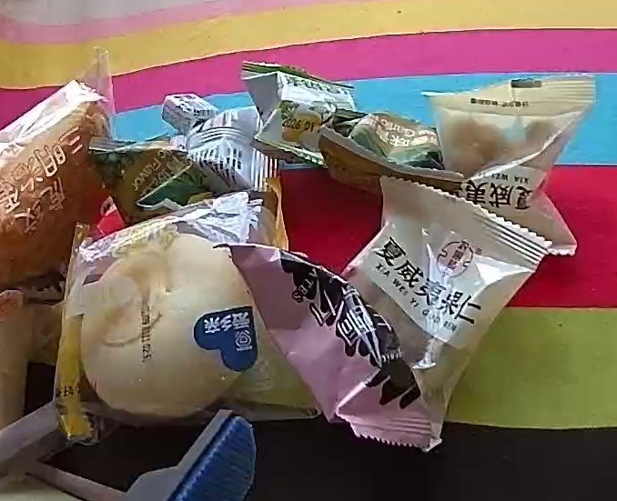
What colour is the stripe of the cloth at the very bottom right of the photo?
That stripe is black.
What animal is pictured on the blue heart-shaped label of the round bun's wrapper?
No animal; it has white writing
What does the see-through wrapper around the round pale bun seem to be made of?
Clear plastic
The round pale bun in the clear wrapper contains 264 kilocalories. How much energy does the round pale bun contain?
264 kilocalories
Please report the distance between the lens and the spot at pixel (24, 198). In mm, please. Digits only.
210
